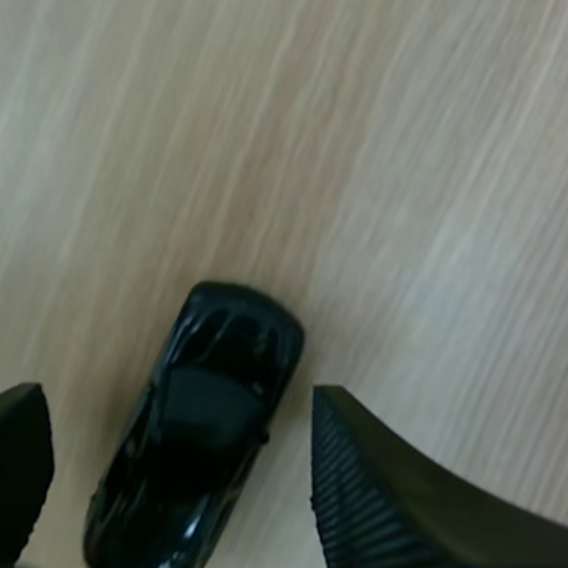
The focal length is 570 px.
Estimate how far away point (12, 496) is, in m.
0.104
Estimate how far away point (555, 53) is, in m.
0.129
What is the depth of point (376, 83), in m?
0.129
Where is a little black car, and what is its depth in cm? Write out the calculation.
Position in the image: (196, 459)
Edge pixels: (133, 416), (249, 471)
Size in the image = √((249 − 133)² + (471 − 416)²) = 128 px
Actual size ≈ 2.7 cm
Depth = focal length × actual size ÷ size in the image = 570 × 2.7 ÷ 128 = 12.0 cm
